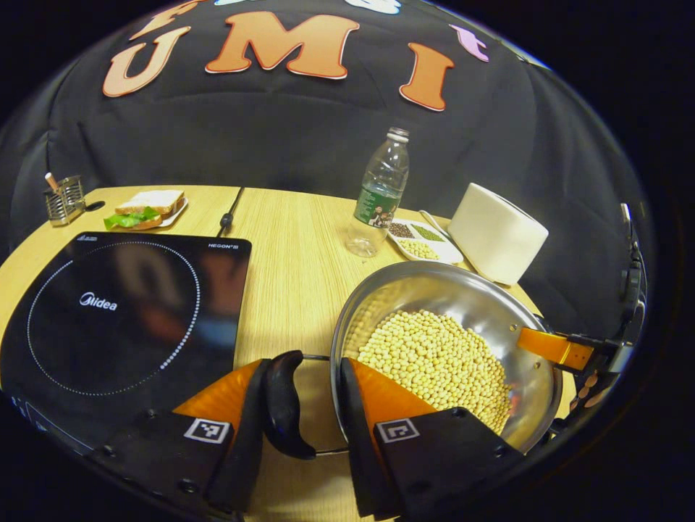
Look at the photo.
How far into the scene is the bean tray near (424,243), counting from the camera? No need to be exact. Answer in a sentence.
Measured from the camera, the bean tray near (424,243) is 427 millimetres away.
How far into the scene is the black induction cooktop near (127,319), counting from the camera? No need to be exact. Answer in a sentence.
Measured from the camera, the black induction cooktop near (127,319) is 113 millimetres away.
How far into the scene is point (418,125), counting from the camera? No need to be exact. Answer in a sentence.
Measured from the camera, point (418,125) is 516 millimetres away.
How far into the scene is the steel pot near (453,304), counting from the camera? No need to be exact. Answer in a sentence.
Measured from the camera, the steel pot near (453,304) is 275 millimetres away.
